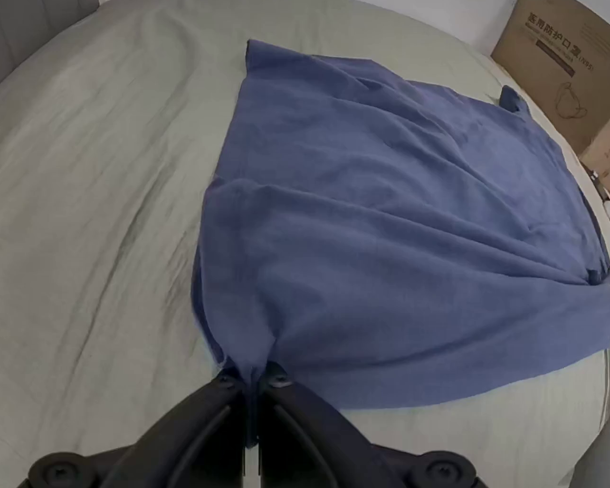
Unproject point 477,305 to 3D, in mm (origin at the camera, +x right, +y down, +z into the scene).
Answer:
(117, 39, 157)

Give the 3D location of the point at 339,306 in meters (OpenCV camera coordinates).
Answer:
(0.019, 0.033, 0.141)

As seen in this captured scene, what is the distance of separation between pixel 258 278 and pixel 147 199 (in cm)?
9.2

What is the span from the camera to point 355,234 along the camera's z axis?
0.537ft

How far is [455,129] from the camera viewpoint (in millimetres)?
255

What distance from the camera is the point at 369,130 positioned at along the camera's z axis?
222 mm

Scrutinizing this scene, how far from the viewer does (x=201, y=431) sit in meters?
0.06

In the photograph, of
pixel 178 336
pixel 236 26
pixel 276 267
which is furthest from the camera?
pixel 236 26

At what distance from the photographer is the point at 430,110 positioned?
0.26 metres

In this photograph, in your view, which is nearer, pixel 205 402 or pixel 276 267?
pixel 205 402

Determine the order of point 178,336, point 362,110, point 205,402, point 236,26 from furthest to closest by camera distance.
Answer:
point 236,26 → point 362,110 → point 178,336 → point 205,402

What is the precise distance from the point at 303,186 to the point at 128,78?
242mm

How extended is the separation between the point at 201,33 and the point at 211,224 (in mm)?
341

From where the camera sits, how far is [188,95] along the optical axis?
21.3 centimetres

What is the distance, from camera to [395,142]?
220 mm

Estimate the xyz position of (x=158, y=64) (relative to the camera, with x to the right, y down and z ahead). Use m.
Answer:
(-0.158, -0.214, 0.238)

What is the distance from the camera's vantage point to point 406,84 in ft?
0.94

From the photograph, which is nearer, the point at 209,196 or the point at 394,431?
the point at 394,431

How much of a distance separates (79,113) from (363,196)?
0.28m

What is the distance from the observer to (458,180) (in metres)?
0.21

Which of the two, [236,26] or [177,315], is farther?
[236,26]

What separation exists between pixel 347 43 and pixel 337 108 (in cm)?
23.8
